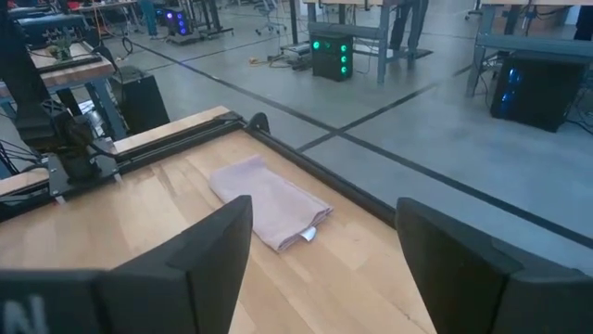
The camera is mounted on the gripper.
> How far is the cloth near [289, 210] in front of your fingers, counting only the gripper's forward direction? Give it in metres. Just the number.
0.337
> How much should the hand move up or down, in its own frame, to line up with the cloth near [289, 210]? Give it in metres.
down: 0.185
